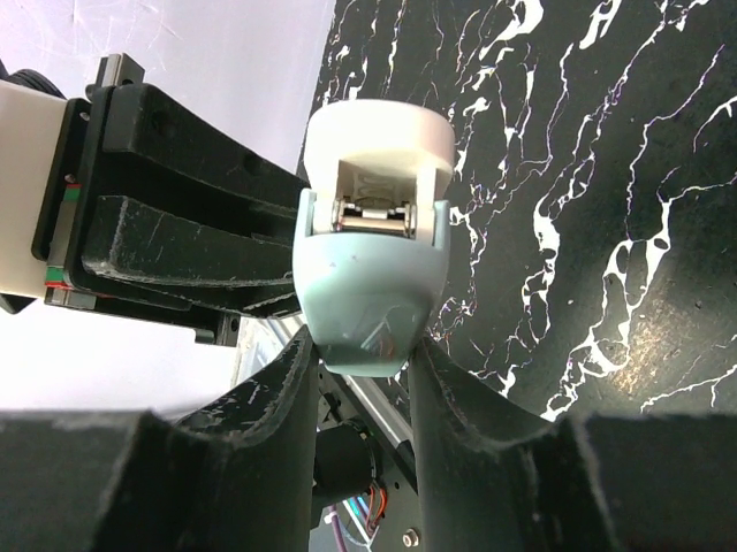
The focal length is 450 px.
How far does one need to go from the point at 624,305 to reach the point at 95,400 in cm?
65.2

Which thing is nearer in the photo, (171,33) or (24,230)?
(24,230)

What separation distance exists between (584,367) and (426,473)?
0.178 meters

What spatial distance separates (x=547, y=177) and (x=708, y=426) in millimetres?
260

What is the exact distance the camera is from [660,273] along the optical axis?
22.4 centimetres

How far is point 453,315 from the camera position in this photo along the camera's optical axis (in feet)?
1.104

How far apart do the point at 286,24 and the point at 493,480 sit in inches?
20.45

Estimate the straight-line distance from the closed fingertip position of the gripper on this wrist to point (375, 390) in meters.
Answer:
0.289

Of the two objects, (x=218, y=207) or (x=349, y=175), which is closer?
(x=349, y=175)

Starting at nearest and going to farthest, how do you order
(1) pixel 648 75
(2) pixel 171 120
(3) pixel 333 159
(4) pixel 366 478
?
(3) pixel 333 159 < (2) pixel 171 120 < (1) pixel 648 75 < (4) pixel 366 478

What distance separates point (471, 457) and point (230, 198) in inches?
4.76

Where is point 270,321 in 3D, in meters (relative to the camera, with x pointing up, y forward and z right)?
(-0.053, 0.584, -0.133)

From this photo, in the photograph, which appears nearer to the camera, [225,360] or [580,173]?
[580,173]

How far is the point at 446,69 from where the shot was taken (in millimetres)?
332

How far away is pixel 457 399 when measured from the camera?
86 mm

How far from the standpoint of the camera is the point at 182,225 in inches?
5.27

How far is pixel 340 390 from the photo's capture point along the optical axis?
0.449 meters

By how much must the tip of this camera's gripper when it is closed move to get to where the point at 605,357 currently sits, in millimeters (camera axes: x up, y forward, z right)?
(-23, 98, 130)

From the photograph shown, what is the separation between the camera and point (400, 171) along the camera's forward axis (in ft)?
0.374

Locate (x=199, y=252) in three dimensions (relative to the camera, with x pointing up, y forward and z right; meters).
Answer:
(0.009, 0.138, -0.053)

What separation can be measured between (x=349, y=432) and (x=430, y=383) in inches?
12.80

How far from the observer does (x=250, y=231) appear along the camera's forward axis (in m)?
0.180

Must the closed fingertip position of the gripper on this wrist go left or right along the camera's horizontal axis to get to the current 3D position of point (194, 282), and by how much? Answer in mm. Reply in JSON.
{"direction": "left", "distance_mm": 53}

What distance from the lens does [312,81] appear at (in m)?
0.487

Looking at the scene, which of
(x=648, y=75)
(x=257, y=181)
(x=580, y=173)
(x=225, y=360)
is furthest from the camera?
(x=225, y=360)

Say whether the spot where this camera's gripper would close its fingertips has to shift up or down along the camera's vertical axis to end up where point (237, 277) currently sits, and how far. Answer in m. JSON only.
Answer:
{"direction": "up", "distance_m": 0.020}

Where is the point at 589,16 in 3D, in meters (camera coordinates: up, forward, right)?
(0.146, 0.247, 0.119)
